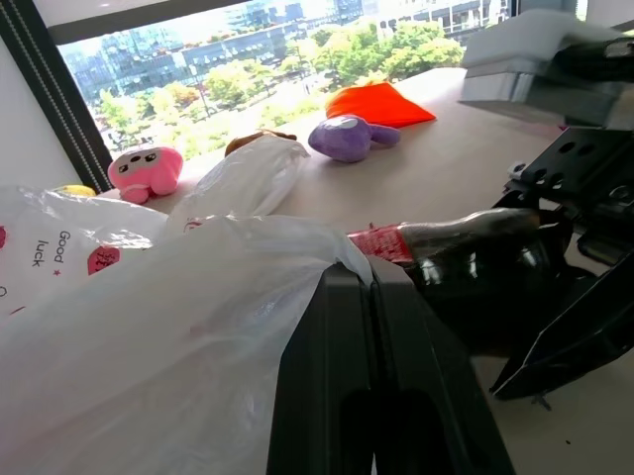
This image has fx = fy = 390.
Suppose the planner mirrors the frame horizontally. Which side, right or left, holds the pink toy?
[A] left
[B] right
B
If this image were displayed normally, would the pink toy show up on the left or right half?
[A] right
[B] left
B
